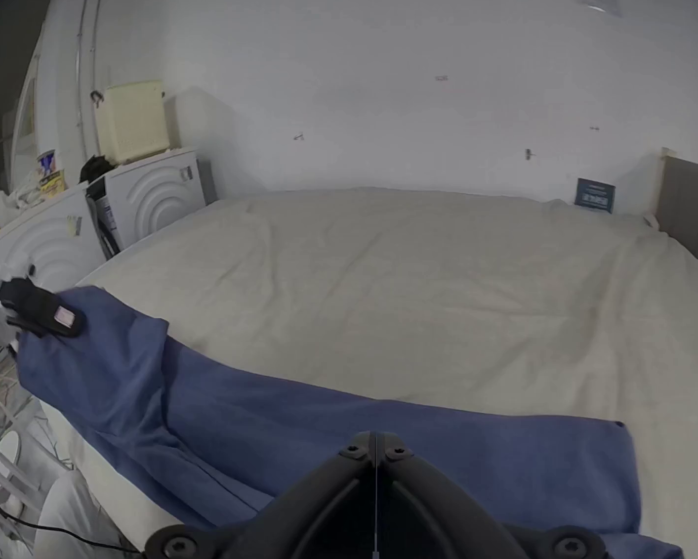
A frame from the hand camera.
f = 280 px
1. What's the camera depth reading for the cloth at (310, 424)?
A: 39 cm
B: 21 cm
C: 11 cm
B
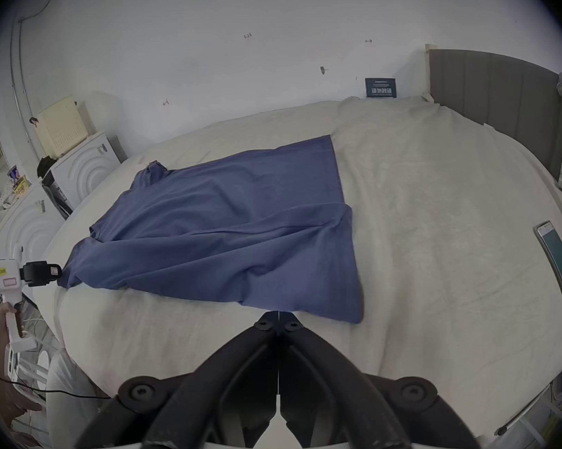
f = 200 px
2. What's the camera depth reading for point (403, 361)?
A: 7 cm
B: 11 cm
B
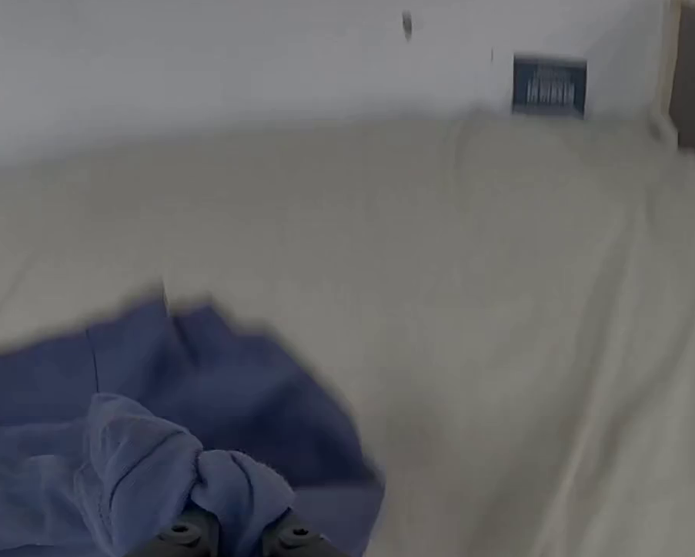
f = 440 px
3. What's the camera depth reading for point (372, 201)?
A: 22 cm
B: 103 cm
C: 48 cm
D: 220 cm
C
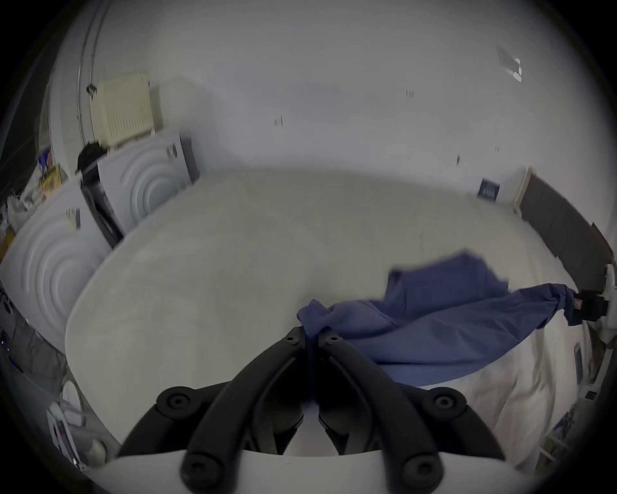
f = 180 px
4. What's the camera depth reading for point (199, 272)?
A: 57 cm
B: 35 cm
B
